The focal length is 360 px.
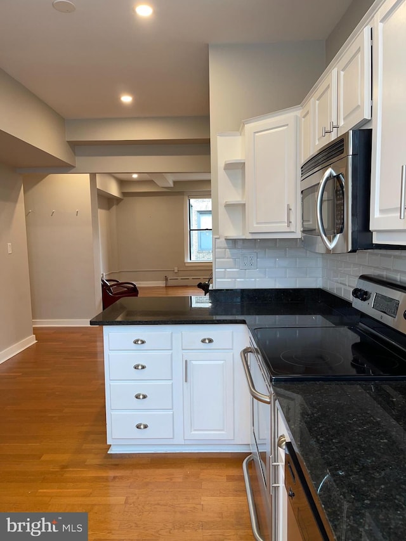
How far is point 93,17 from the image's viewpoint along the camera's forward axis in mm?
2195

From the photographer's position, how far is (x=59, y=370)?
12.2ft

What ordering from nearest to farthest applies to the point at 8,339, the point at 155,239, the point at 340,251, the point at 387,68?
the point at 387,68 < the point at 340,251 < the point at 8,339 < the point at 155,239

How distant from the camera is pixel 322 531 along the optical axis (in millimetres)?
699

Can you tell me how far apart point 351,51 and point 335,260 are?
130 cm

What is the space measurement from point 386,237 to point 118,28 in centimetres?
215

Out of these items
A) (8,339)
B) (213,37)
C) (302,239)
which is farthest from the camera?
(8,339)

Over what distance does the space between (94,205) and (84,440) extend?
3.64 m

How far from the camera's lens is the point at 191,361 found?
215 centimetres

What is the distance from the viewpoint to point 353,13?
2102mm

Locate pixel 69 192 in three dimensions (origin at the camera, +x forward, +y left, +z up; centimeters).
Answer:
(515, 191, 112)

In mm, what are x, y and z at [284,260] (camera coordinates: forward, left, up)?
(2645, -600, 70)

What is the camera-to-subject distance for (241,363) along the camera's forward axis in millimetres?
2129

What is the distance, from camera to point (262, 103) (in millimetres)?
2602

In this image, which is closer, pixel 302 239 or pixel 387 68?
pixel 387 68

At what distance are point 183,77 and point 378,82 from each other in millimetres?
2253

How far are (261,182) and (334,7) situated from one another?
1.13 metres

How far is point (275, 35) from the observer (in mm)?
2459

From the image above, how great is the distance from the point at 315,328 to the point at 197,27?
2.03 m

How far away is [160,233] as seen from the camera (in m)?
9.35

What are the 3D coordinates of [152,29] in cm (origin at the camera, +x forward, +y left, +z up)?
(233, 33, 156)

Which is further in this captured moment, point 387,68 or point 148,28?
point 148,28
